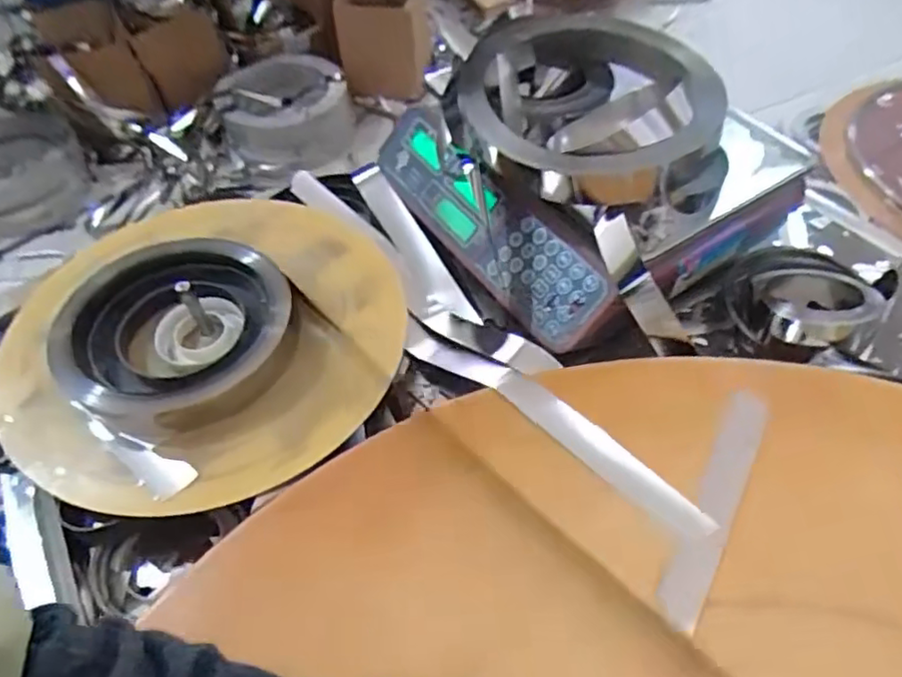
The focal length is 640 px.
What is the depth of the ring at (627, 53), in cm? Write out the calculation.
Endpoints: (456, 95), (727, 95)
True size ≈ 25.0 cm
Apparent size = 727 − 456 = 271 px
Distance = focal length × true size ÷ apparent size = 640 × 25.0 ÷ 271 = 59.0 cm
